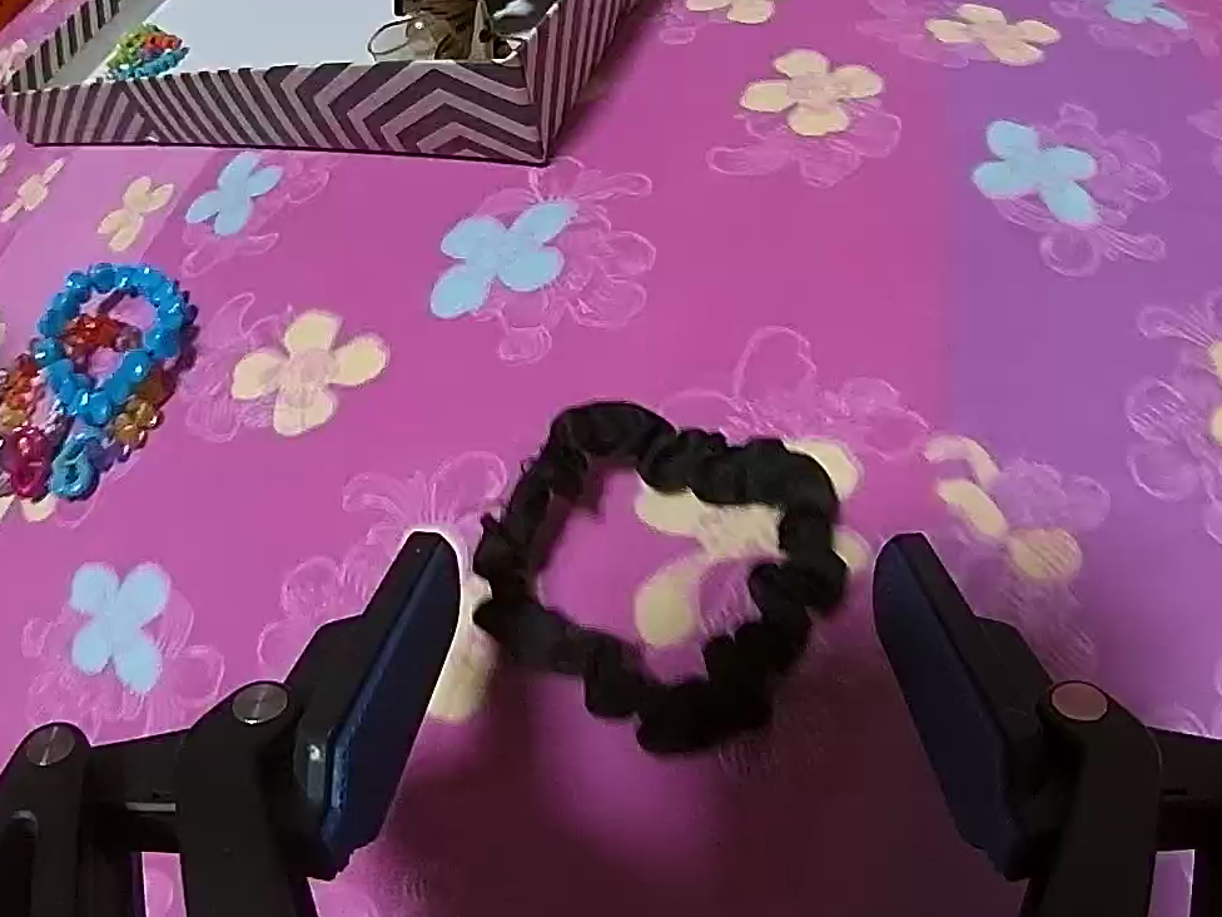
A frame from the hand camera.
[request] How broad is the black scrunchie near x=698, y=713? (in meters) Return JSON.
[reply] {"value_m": 0.060}
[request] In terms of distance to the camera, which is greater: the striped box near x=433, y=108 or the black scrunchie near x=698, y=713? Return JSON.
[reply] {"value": "striped box"}
